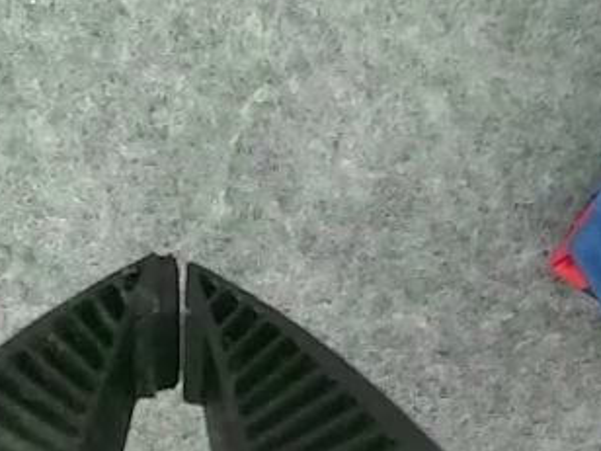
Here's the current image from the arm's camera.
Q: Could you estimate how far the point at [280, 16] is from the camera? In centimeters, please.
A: 22 cm
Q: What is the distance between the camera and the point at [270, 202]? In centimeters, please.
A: 24 cm
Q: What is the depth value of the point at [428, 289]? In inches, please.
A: 10 in
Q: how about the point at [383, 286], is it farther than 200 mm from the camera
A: yes
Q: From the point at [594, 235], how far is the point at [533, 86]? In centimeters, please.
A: 4 cm
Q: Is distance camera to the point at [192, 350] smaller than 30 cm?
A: yes
